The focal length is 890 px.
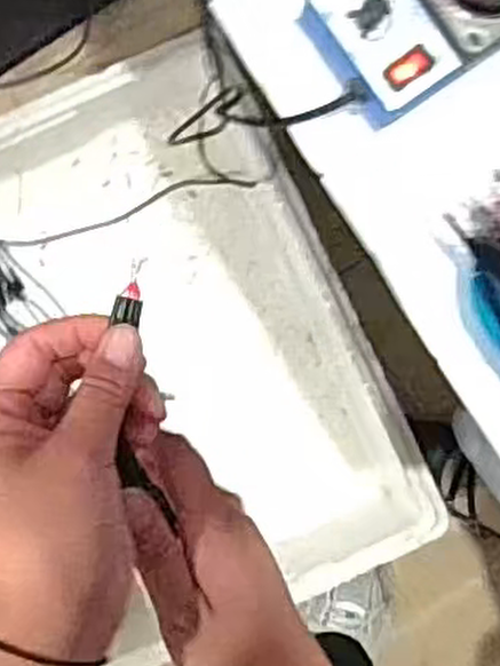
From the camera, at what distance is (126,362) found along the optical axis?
35.2 cm

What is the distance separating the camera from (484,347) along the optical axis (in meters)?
0.578

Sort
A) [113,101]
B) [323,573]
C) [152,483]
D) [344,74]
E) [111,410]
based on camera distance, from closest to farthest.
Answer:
[111,410], [152,483], [344,74], [323,573], [113,101]

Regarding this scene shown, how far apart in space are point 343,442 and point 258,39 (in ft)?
1.946

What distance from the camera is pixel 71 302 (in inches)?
41.12

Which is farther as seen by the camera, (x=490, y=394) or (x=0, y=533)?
(x=490, y=394)

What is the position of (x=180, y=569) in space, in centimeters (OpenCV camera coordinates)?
(-2.9, 9.8, 37.5)

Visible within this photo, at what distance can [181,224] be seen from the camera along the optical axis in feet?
3.465

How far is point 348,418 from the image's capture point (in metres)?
1.057

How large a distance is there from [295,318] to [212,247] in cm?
13.0

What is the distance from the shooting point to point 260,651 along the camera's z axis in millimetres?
370

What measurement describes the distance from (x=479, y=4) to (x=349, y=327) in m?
0.438

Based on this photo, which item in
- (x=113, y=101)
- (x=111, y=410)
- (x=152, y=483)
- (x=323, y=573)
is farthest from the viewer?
(x=113, y=101)

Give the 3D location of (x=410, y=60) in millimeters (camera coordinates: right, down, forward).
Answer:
(96, -164, 537)

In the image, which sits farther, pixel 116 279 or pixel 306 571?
pixel 116 279

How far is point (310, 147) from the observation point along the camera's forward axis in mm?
586

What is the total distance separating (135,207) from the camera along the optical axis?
3.462 feet

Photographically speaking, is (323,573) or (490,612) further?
(490,612)

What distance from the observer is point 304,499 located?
1.072 metres

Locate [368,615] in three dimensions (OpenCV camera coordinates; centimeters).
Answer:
(13.4, 32.0, 105.0)

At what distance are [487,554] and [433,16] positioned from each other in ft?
2.355

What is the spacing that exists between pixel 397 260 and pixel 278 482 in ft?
1.759

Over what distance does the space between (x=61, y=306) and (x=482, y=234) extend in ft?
2.006
